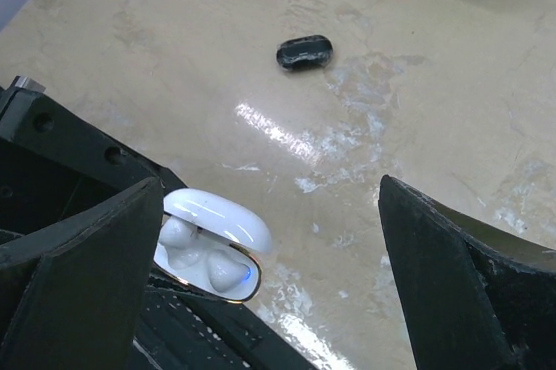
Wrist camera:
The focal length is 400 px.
| est. distance the white charging case at (219, 231) to the lid at (208, 211) | 1 cm |
| camera depth of the lid at (208, 211) | 16 cm |
| longest side of the lid at (208, 211) | 5 cm |
| the earbud at (226, 272) observed depth | 16 cm |
